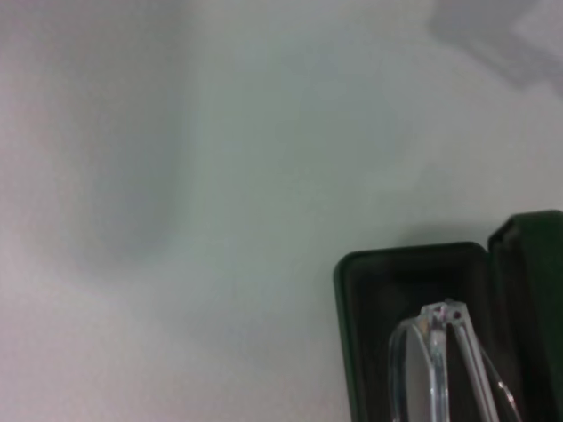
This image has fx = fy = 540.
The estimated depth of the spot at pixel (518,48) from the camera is 0.28m.
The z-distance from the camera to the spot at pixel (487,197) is 0.26m.
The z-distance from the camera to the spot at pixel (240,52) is 0.26m.
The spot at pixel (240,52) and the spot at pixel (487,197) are 0.14m apart.
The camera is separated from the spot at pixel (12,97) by 0.25m.
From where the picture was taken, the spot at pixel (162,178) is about 0.25m away.
